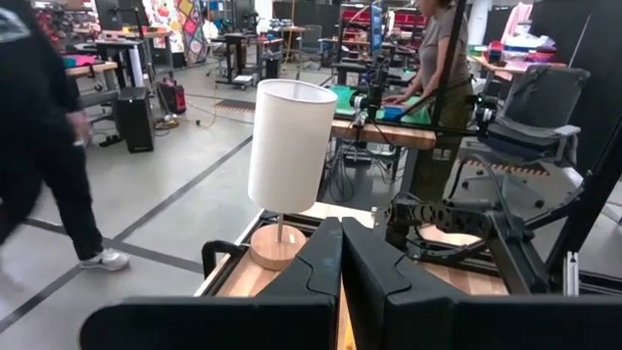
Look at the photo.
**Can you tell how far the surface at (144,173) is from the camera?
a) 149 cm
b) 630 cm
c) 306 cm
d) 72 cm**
c

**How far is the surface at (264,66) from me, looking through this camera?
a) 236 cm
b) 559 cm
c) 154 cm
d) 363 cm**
b

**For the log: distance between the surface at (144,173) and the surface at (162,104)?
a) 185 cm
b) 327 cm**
a

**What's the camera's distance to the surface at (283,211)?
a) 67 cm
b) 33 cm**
a

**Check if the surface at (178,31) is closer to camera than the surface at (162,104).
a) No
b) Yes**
a

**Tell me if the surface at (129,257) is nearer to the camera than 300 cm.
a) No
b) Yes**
b

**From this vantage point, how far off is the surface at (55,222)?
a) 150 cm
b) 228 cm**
b

